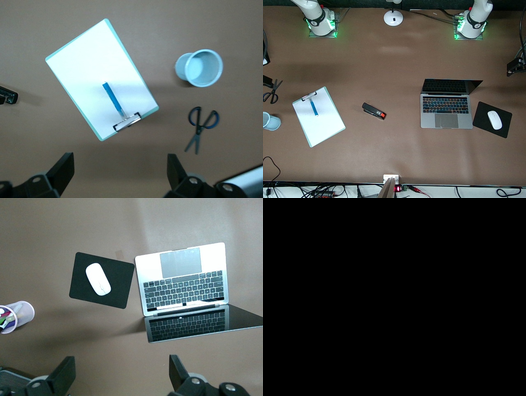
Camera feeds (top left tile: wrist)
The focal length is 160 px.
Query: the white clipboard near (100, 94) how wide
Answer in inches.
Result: about 8.7 inches
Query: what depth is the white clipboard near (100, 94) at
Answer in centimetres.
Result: about 49.3 centimetres
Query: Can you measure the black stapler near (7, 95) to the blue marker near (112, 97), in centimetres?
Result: about 32.1 centimetres
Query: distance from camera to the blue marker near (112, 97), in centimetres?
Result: about 48.1 centimetres
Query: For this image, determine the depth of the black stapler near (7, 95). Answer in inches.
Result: about 18.9 inches
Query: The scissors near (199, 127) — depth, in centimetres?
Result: about 51.3 centimetres
